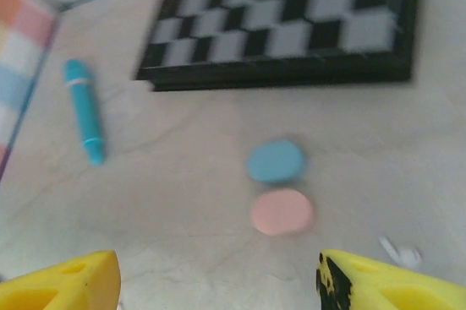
Which lies at a greater distance from the gripper's fingertips, the chessboard seen at (283,23) or the pink case seen at (282,210)? -> the chessboard
Which sideways direction should the gripper take to stay clear of the small white earbud seen at (399,252)? -> left
To bring the blue case seen at (276,161) to the small white earbud seen at (399,252), should the robot move it toward the left or the right side of the image? -> right
Would the fingertips overshoot the small white earbud seen at (399,252) if the gripper advanced 20 cm? True or false? -> true
